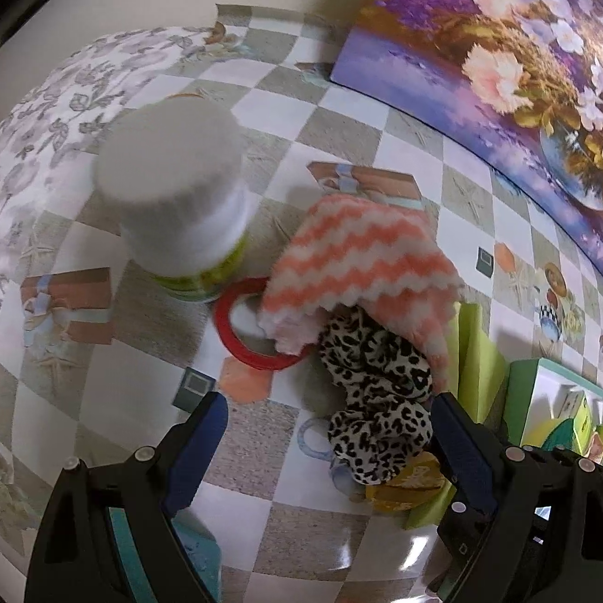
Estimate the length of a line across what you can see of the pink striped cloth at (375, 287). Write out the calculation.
Actual size ≈ 9.7 cm
Endpoints: (275, 263), (453, 307)
Size in pixels = √((453 − 275)² + (307 − 263)²) = 183 px
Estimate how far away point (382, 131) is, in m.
0.225
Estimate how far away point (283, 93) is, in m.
0.207
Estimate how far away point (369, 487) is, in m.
0.143
